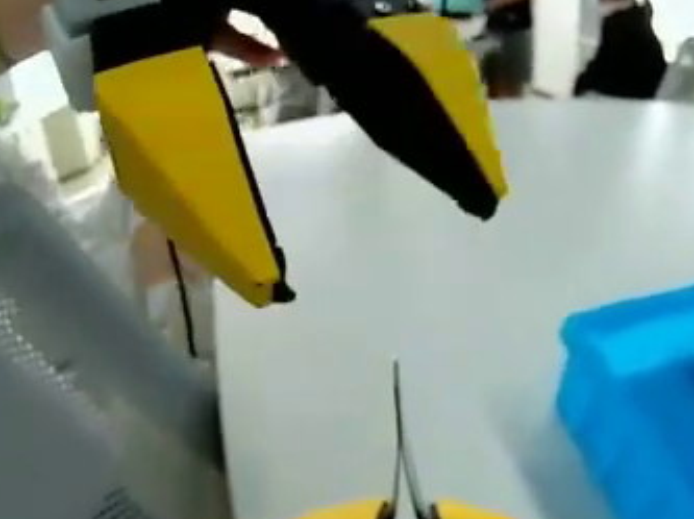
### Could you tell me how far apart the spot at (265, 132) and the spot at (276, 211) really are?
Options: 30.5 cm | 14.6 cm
30.5 cm

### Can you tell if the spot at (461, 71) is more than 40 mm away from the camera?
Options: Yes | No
Yes

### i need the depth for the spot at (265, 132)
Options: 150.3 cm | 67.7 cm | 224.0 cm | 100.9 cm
67.7 cm

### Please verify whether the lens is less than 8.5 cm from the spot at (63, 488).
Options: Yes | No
No

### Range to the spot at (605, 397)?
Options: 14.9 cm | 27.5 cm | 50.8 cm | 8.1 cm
14.9 cm

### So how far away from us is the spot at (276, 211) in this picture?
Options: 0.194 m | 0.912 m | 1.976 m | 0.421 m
0.421 m

